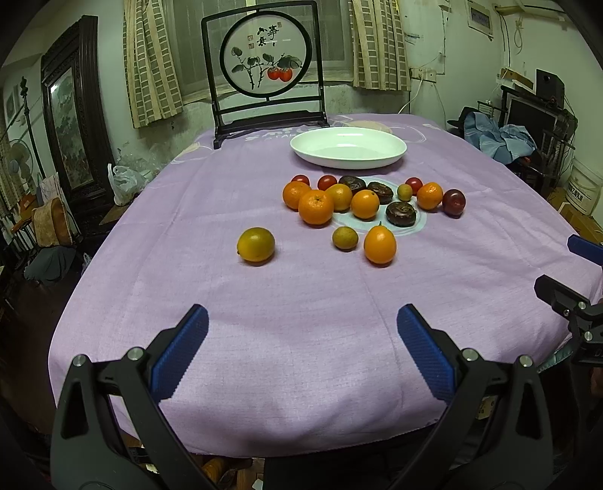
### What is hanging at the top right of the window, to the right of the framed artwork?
A patterned curtain

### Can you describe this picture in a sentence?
Assorted small fruits and a white dish sit on a cloth-covered table in a cluttered room, with dark gripper arms with blue pads in the foreground.

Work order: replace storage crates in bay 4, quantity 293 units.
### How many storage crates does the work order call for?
293 units

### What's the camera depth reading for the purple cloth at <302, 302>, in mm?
207 millimetres

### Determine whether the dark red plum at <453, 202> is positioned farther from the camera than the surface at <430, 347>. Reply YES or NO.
YES

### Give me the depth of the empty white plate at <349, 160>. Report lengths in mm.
373 millimetres

